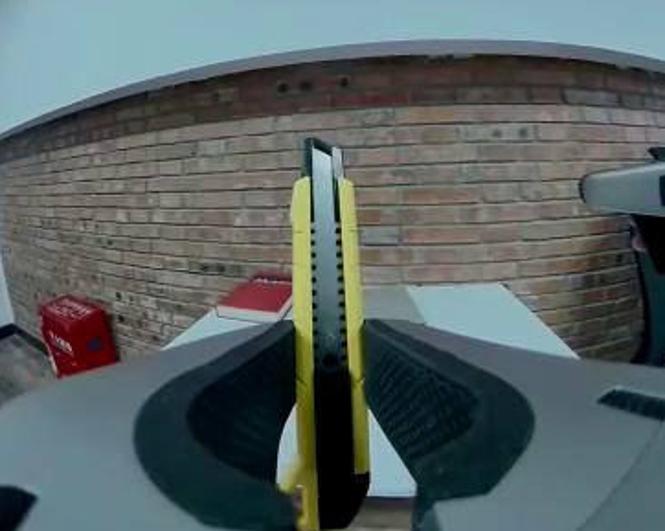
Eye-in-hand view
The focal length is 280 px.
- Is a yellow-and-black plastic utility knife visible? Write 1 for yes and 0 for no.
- 1
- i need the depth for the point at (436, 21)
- about 0.475 m
